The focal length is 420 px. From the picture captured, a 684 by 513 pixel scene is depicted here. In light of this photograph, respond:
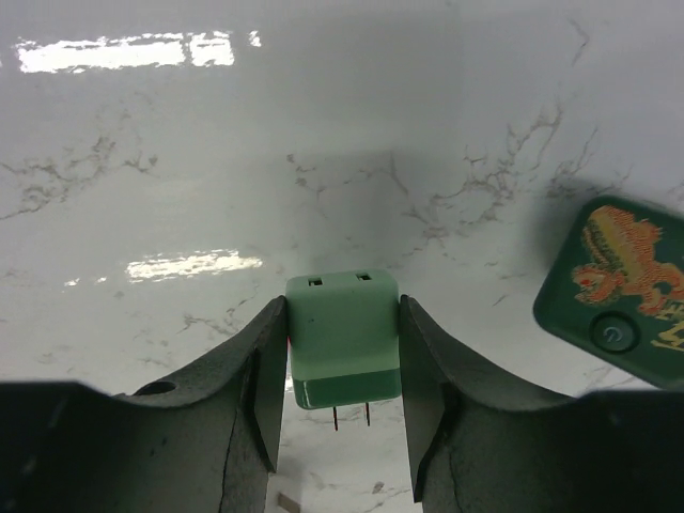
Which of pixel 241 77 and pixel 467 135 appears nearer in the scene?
pixel 241 77

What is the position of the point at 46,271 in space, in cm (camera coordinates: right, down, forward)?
(-12.3, 0.6, 16.8)

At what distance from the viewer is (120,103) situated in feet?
0.486

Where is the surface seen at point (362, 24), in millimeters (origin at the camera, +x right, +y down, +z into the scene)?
(5, -84, 150)

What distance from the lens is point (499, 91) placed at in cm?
16.7

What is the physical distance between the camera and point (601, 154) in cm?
18.5

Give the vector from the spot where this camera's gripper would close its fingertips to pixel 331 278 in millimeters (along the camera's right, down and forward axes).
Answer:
(-5, -11, 10)

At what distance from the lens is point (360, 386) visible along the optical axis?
150mm

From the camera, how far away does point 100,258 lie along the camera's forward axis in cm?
16.9

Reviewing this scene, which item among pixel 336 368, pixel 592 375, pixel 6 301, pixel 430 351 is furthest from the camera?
pixel 592 375

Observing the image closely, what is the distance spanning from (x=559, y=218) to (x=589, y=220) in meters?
0.049

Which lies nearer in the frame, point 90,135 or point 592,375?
point 90,135

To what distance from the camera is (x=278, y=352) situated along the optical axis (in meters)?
0.124

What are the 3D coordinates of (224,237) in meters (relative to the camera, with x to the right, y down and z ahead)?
(-0.051, -0.008, 0.174)

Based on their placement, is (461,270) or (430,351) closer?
(430,351)

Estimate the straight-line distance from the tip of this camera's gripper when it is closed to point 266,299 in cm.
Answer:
5.2

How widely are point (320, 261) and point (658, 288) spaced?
125 millimetres

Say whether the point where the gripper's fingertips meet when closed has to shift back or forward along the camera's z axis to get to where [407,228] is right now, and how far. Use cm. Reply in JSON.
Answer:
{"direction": "forward", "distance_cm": 3.6}

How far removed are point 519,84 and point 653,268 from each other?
8.5cm

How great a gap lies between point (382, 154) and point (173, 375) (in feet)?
0.389

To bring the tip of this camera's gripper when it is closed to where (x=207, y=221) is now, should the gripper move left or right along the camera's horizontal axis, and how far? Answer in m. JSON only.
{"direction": "left", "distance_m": 0.055}

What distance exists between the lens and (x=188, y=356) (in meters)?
0.194

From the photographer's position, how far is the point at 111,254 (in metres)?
0.170

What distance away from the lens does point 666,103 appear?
18.0 centimetres

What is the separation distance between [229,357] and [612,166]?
0.186 meters

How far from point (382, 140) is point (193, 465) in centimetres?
13.7

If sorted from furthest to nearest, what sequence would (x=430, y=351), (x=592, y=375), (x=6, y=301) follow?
(x=592, y=375), (x=6, y=301), (x=430, y=351)
